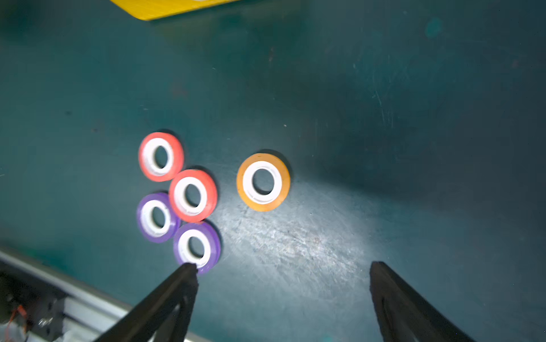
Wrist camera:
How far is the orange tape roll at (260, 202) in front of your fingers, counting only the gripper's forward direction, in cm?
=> 9.6
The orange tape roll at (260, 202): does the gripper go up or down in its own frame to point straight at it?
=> down
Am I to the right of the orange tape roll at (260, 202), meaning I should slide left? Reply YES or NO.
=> YES
